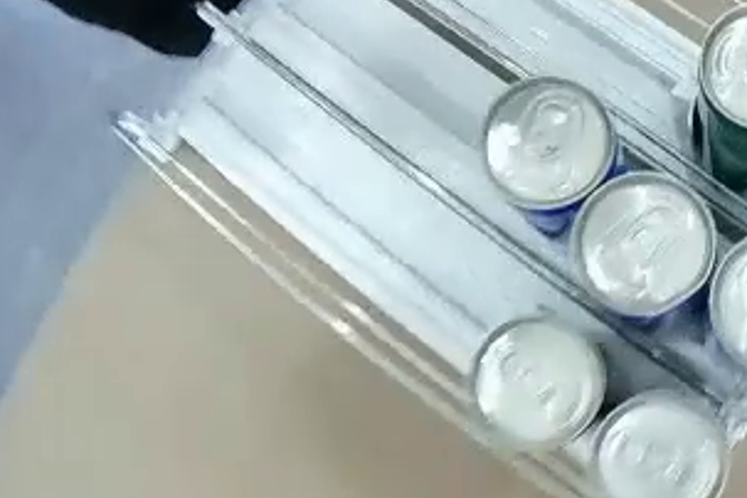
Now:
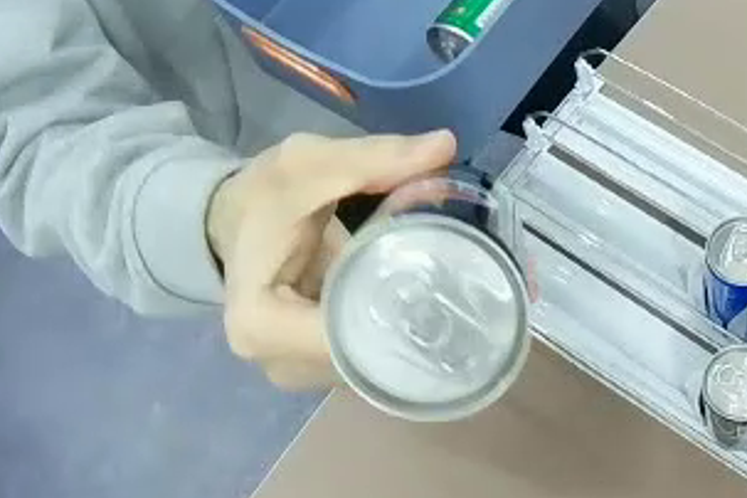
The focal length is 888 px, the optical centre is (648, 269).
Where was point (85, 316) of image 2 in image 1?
out of view
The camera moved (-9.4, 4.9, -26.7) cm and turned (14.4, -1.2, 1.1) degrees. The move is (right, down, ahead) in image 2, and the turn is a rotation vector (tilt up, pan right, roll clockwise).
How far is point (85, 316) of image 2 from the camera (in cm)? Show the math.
In image 1: out of view, so can't triangulate
Depth by eye ≈ 174.5 cm
